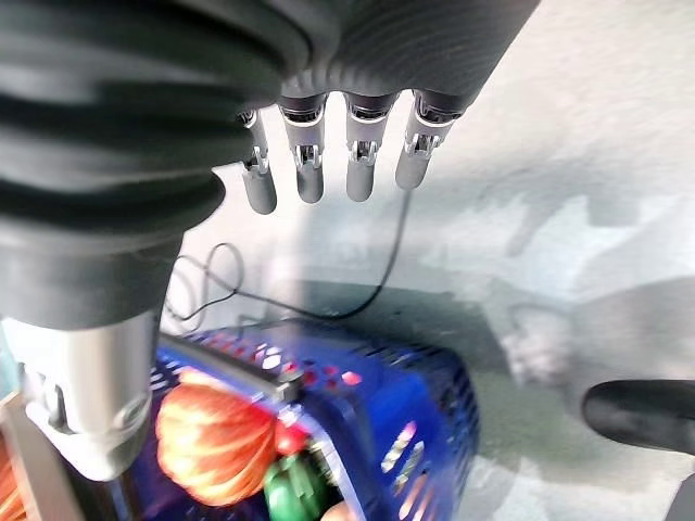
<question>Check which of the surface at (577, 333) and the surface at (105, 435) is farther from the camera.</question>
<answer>the surface at (577, 333)</answer>
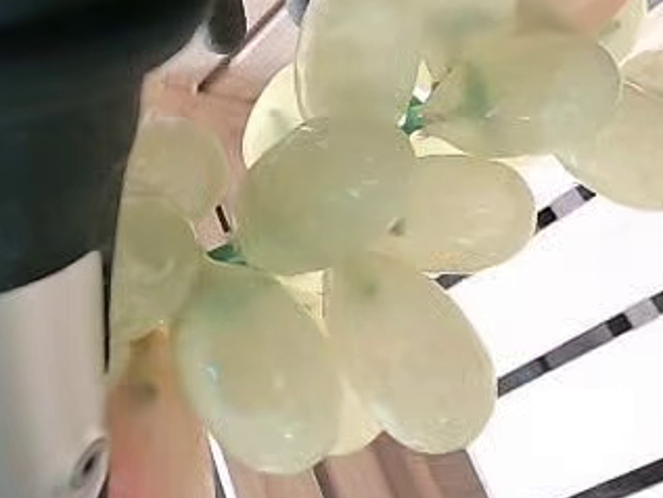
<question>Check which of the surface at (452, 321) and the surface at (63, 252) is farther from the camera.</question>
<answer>the surface at (452, 321)</answer>
